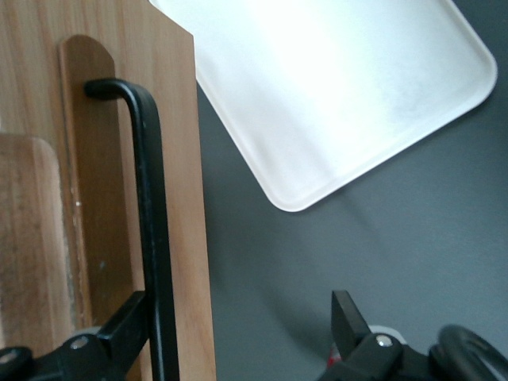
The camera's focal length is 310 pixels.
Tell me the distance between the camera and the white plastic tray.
0.360 m
